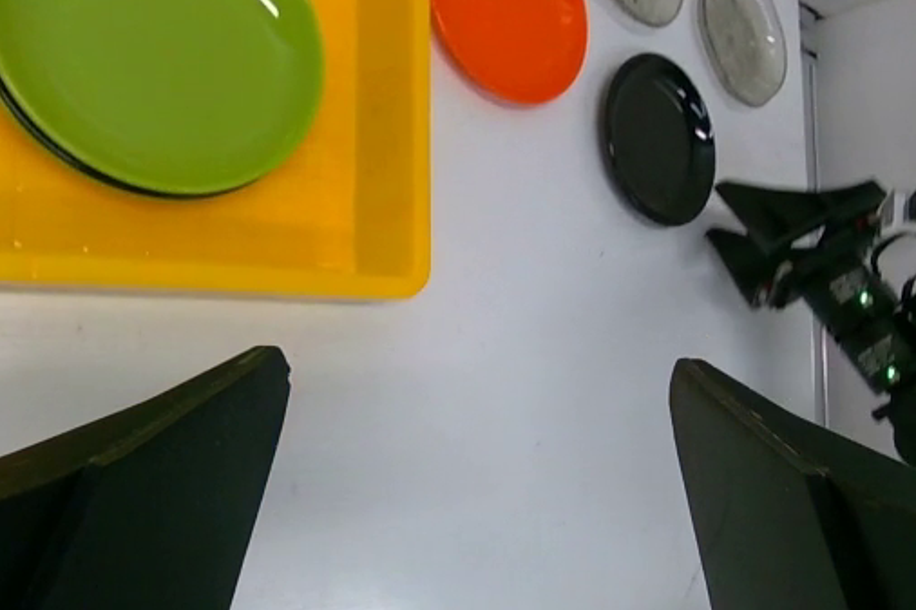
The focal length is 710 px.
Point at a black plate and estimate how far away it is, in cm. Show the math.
Pixel: (658, 125)
Endpoints: (658, 55), (658, 221)
Apparent size = 221 - 55 = 166 px
Physical size ≈ 14.6 cm
Distance = focal length · physical size / apparent size = 710 · 14.6 / 166 = 62.4 cm
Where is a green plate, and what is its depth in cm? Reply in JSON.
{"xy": [151, 31], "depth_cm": 34.3}
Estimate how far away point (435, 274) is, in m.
0.464
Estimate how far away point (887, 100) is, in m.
0.836
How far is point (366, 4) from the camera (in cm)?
42.7
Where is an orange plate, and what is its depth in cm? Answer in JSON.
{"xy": [509, 9], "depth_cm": 51.5}
